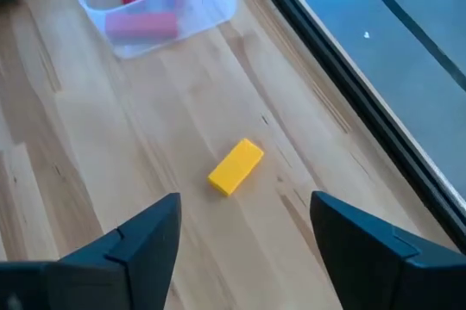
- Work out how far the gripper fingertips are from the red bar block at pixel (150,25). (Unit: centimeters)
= 31.6
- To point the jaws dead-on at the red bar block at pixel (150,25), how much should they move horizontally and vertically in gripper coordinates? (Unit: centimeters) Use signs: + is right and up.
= [-10.1, 8.6]
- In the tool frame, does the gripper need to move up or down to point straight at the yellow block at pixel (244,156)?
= down
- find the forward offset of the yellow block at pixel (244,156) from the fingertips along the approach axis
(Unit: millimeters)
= 187
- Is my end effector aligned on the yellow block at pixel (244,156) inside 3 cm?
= No
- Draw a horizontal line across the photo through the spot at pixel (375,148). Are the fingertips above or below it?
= Below
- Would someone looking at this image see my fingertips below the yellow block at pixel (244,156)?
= Yes
